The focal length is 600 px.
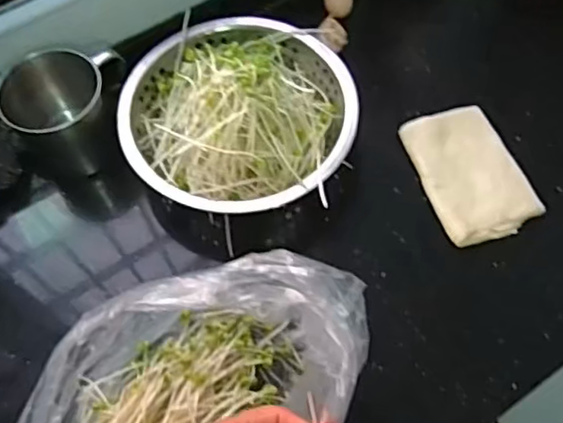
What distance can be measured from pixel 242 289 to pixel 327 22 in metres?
0.406

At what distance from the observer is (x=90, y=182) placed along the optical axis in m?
0.757

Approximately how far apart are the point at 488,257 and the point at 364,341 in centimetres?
21.7

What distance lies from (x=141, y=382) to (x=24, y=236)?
1.046 metres

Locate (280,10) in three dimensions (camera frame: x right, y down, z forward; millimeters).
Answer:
(-2, -295, 875)

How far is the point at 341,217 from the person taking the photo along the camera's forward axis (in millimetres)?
700

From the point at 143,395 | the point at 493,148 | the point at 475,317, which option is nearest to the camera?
the point at 143,395

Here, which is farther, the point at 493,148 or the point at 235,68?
the point at 493,148

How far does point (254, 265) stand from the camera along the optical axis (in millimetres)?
521

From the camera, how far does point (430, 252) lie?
0.671 metres

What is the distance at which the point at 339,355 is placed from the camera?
495 millimetres

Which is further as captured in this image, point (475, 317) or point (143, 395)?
point (475, 317)

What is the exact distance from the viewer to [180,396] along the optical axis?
57.3 cm

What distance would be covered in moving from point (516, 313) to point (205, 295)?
0.337m

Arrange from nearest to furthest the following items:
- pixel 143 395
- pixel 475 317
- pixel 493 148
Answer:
pixel 143 395 → pixel 475 317 → pixel 493 148

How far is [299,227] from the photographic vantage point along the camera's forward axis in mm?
719

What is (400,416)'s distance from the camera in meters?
0.588

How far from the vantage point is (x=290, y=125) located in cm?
67.8

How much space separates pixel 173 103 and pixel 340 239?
0.800 ft

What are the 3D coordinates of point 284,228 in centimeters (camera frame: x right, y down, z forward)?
(0.3, 2.1, 72.7)

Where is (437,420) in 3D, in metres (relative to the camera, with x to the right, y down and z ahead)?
(0.152, 0.204, 0.584)

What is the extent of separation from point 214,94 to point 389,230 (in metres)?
0.247

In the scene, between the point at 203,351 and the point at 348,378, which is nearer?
the point at 348,378
